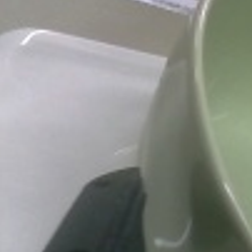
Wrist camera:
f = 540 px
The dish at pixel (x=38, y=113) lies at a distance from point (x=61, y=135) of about 9 mm.
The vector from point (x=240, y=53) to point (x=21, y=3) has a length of 67 mm.
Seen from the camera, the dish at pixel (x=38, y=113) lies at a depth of 164 mm.
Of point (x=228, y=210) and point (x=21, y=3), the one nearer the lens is point (x=228, y=210).
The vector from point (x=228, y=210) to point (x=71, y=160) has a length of 80 mm.
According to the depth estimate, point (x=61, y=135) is 163 mm from the camera.
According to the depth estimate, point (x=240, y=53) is 155 mm from the camera.
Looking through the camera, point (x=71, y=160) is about 161 mm away.
